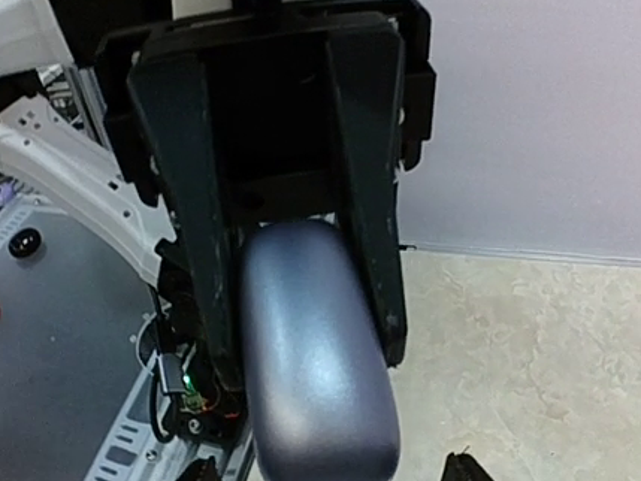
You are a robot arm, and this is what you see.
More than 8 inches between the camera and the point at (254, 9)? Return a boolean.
False

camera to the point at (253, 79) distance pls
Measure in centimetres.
13.1 centimetres.

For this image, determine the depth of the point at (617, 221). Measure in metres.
0.500 metres.

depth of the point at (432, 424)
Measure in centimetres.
38.4 centimetres.

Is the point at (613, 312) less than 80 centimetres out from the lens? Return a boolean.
True

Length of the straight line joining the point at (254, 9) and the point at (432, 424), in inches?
13.5 inches.

